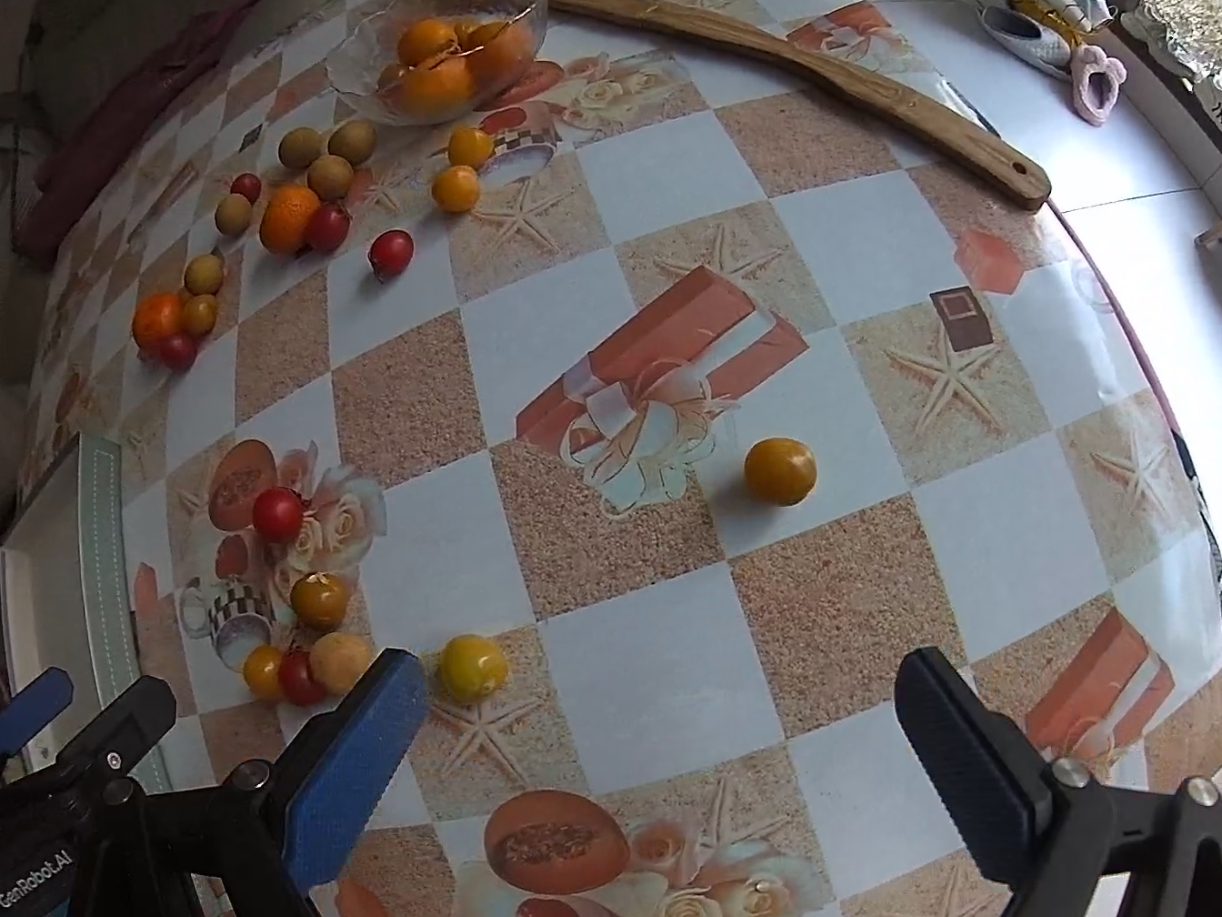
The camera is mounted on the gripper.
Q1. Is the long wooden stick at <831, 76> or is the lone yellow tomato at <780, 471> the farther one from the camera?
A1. The long wooden stick

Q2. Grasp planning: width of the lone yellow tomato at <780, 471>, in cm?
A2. Approx. 2.3 centimeters

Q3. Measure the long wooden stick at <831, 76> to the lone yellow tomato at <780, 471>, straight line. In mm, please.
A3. Approx. 195 millimeters

